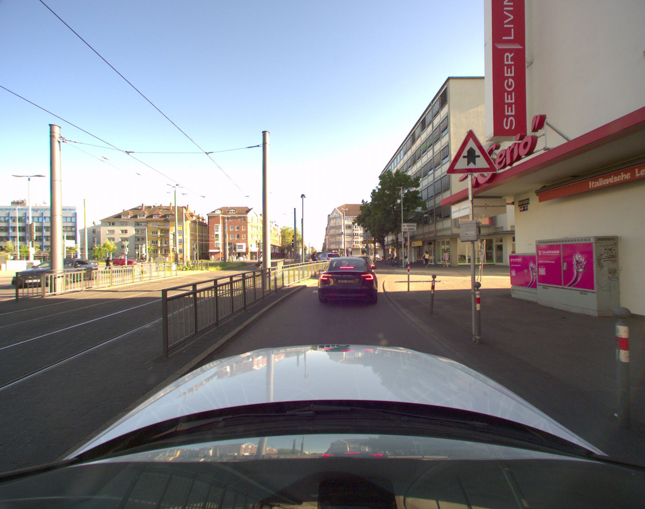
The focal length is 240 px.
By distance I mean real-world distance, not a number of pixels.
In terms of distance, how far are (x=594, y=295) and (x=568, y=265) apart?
2.68 feet

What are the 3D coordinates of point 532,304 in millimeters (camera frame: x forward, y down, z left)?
(6549, 1383, -5563)

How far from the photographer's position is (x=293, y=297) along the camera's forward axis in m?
8.57

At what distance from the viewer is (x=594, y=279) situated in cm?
523

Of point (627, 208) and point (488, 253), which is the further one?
point (488, 253)

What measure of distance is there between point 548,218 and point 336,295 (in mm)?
6349

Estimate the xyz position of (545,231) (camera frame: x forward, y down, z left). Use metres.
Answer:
(6.86, -0.62, -6.22)

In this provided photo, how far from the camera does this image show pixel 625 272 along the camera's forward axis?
200 inches

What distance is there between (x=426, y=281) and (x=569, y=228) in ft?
22.3

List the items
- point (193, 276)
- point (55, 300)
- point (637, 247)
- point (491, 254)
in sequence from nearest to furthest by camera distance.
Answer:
point (637, 247)
point (55, 300)
point (193, 276)
point (491, 254)

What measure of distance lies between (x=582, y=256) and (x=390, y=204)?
27623mm

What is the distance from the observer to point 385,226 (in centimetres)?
2772

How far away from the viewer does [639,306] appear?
487 cm

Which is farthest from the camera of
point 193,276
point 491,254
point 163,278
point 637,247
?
point 491,254

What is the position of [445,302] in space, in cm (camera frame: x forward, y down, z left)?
(712, 145, -348)

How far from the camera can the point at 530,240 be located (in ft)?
24.2

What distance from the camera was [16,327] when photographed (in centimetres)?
494

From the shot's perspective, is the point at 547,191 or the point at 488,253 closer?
the point at 547,191

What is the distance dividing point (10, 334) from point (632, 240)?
12.3 m

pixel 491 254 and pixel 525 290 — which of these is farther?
pixel 491 254

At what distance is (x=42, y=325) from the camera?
5.05 m

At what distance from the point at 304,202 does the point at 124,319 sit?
9.40 metres

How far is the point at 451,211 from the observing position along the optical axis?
30.3ft
